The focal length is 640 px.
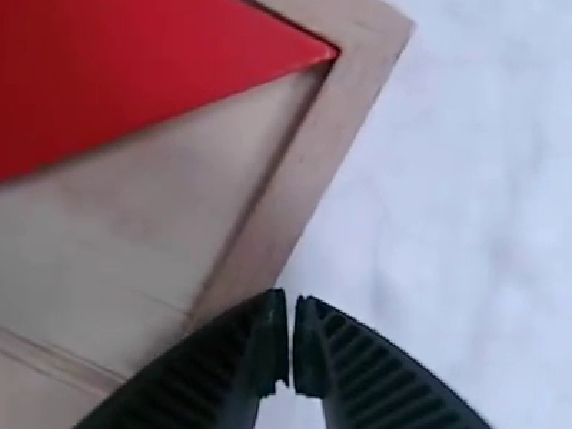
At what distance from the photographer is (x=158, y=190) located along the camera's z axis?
0.398ft

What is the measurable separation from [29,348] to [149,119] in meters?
0.05

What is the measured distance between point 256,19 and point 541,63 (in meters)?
0.05

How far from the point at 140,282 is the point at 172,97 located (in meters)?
0.04

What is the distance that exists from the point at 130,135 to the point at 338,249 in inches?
1.76

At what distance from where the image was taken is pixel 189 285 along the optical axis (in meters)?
0.13

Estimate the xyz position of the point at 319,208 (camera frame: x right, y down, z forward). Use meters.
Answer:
(0.007, -0.001, 0.124)

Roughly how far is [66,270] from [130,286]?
0.01 metres

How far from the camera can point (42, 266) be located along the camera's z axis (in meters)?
0.13

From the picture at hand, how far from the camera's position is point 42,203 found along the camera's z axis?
0.401ft

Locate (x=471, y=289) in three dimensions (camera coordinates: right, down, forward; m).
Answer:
(0.037, 0.015, 0.128)

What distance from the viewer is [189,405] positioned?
9.6 centimetres

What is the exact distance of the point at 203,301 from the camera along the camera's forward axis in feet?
0.42

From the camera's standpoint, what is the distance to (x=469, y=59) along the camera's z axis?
119 millimetres

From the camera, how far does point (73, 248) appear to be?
0.12 meters

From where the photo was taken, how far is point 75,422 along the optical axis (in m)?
0.13

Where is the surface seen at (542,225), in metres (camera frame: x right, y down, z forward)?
(0.051, 0.002, 0.126)

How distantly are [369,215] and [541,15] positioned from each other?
0.05 m
